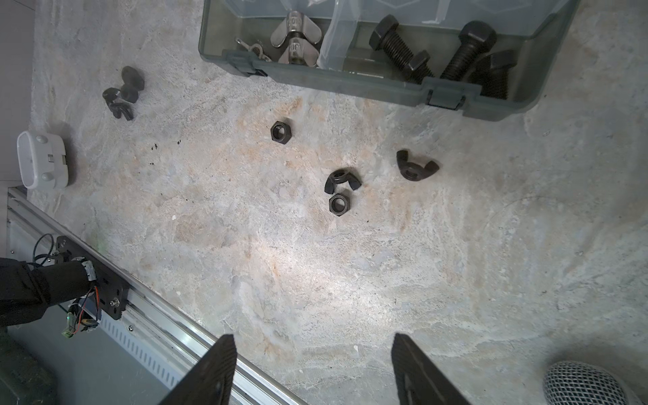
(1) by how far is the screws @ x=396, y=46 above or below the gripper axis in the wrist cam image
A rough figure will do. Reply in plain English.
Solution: In the wrist view, the vertical jog that puts the tool tip in line with the screws @ x=396, y=46 is 0.12 meters up.
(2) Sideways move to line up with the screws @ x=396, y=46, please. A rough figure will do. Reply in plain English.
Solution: Relative to the jaws, the side-to-side position of the screws @ x=396, y=46 is 0.08 meters to the right.
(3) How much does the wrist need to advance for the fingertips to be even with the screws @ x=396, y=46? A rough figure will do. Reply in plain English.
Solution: The axial distance from the jaws to the screws @ x=396, y=46 is 0.18 meters.
